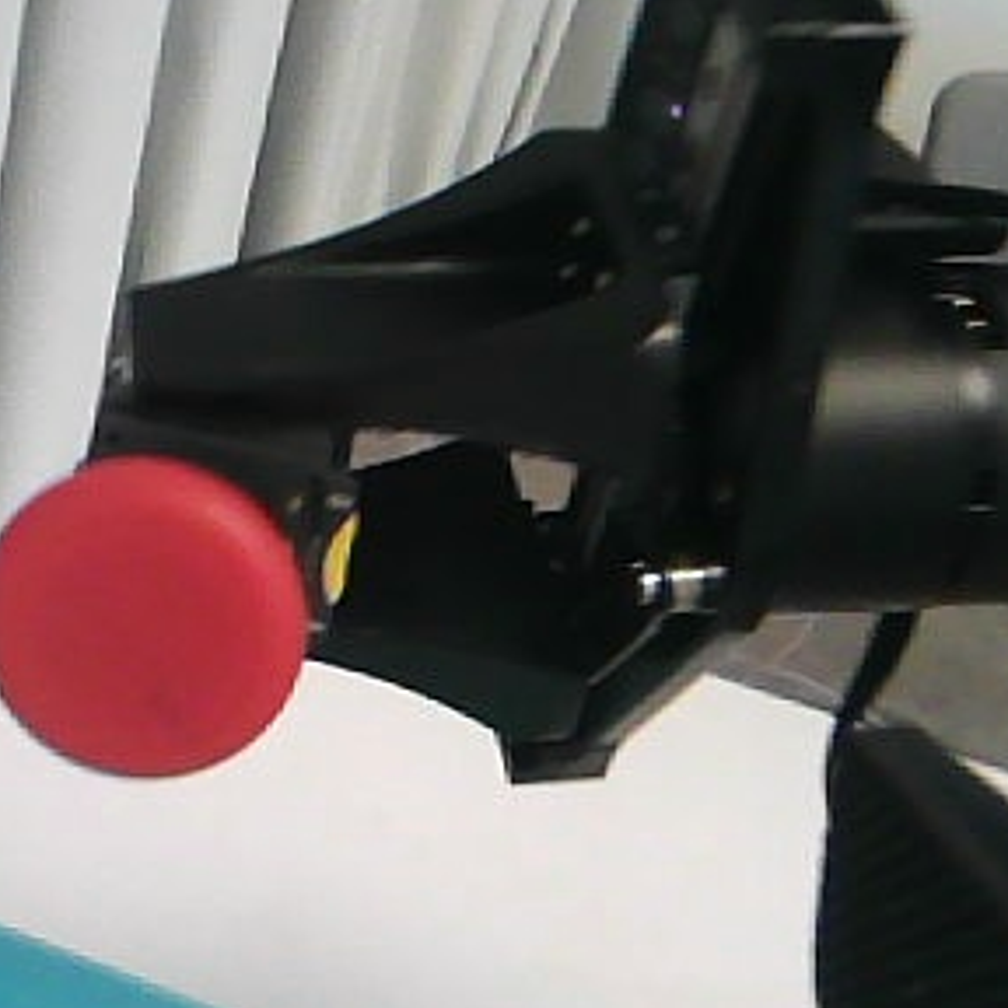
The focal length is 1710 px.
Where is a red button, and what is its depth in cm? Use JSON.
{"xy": [138, 593], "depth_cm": 19.5}
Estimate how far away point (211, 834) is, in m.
0.723
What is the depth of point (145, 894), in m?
0.682
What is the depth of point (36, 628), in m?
0.195
